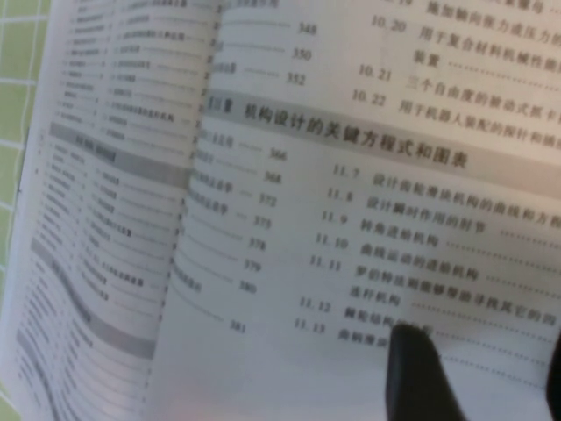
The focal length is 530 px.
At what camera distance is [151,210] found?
0.20m

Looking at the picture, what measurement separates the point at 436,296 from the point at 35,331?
0.24 metres

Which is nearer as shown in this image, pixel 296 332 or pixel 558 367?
pixel 558 367

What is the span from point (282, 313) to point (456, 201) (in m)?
0.05

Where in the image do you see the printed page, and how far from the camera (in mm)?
(394, 219), 134 mm

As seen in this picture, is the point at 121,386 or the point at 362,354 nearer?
the point at 362,354

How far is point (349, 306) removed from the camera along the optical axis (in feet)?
0.46

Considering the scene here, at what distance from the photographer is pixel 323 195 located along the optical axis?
0.14 m

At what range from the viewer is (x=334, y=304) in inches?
5.54

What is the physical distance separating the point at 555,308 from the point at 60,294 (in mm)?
217

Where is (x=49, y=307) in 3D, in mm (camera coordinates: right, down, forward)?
(-117, 43, 274)

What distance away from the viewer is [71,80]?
27.6cm

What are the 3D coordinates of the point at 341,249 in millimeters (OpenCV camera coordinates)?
(16, 7, 138)

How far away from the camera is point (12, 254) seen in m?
0.33

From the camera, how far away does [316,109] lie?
0.14m

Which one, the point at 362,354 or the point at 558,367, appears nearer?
the point at 558,367

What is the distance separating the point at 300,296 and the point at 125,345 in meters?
0.09

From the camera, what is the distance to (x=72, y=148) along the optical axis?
265 millimetres
